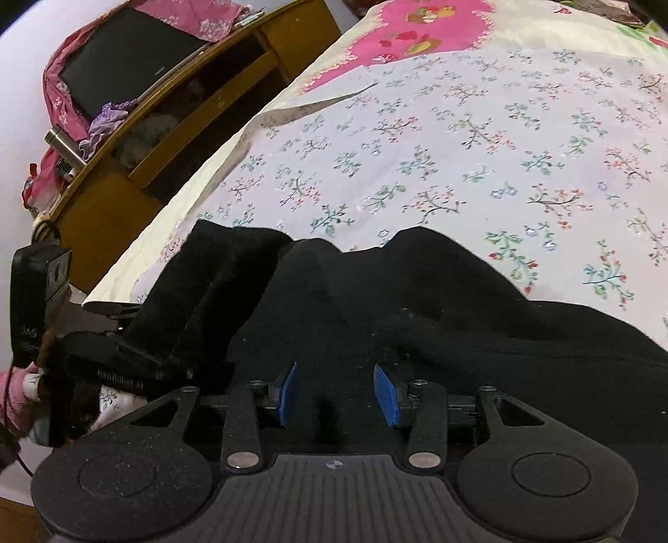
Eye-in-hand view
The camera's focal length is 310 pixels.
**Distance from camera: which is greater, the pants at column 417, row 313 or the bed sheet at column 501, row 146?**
the bed sheet

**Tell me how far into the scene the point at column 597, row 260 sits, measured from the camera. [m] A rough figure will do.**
around 0.17 metres

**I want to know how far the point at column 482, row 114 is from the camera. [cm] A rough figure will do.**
around 28 centimetres

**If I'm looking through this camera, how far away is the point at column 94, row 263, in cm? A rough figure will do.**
around 70 centimetres

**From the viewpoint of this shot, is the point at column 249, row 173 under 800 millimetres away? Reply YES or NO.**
YES

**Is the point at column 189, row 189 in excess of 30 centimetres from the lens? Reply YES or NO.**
YES

